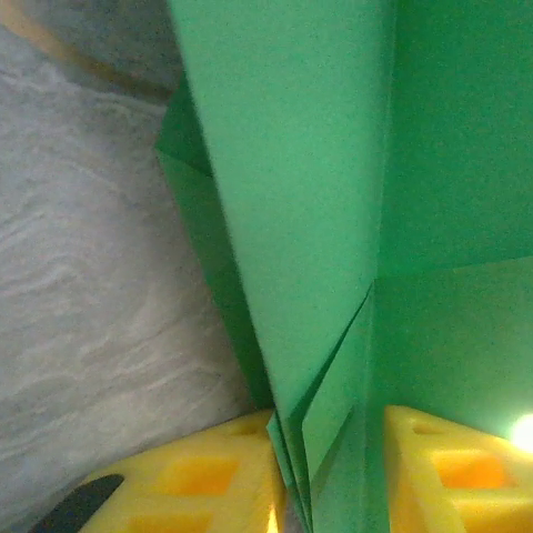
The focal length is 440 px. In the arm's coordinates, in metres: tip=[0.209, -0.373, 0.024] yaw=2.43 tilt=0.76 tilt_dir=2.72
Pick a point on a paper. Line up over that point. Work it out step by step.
Paper: at (444, 185)
Where the gripper would land: (333, 431)
Gap right in the picture ≈ 0.009 m
Gap up in the picture ≈ 0.052 m
Picture right, in the arm's axes = (cos(yaw), sin(yaw)) = (cos(2.43), sin(2.43)) = (-0.757, 0.653)
Picture up, in the arm's axes = (-sin(yaw), cos(yaw)) = (-0.653, -0.757)
Move = gap right × picture right + gap up × picture up = 0.009 × (-0.757, 0.653) + 0.052 × (-0.653, -0.757) = (-0.041, -0.033) m
New position = tip + move = (0.209, -0.373) + (-0.041, -0.033) = (0.168, -0.406) m
Length of the move = √((-0.041)² + (-0.033)²) = 0.053 m
Lined up already (within 0.02 m)? 0.053 ≥ 0.02, so no
